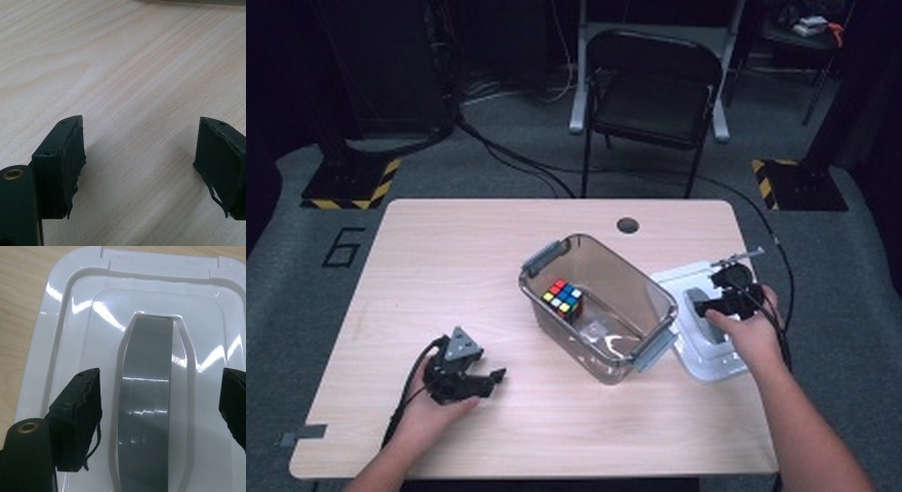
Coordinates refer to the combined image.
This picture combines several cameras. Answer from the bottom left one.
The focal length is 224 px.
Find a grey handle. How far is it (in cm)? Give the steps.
Pixel: (146, 384)
Endpoints: (119, 403), (168, 405)
Span in pixels = √((168 − 119)² + (405 − 403)²) = 49 px
Real span ≈ 2.3 cm
Distance = focal length × real span ÷ span in pixels = 224 × 2.3 ÷ 49 = 10.5 cm
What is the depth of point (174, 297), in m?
0.176
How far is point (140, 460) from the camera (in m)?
0.102
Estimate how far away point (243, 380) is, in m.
0.085
